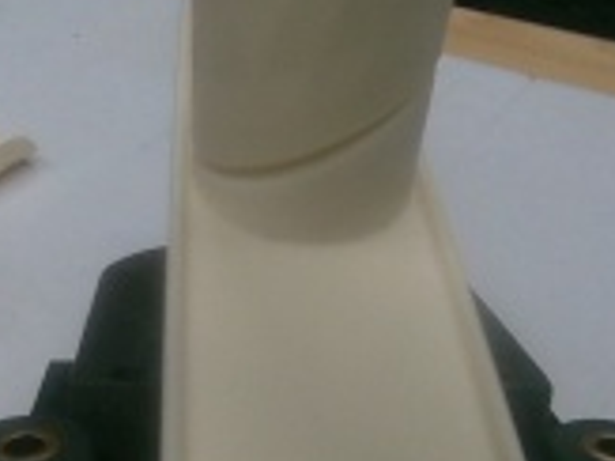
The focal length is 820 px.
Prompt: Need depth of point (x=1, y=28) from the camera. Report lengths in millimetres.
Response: 463 mm.

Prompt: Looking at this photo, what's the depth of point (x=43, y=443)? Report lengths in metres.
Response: 0.071 m.

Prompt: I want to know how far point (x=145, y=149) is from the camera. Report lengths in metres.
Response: 0.366 m.

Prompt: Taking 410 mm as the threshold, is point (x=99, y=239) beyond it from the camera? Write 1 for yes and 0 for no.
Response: 0

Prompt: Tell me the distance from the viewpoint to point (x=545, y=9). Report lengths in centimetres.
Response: 190.6 cm.

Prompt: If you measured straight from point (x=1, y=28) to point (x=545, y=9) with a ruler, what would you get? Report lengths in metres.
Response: 1.638 m.

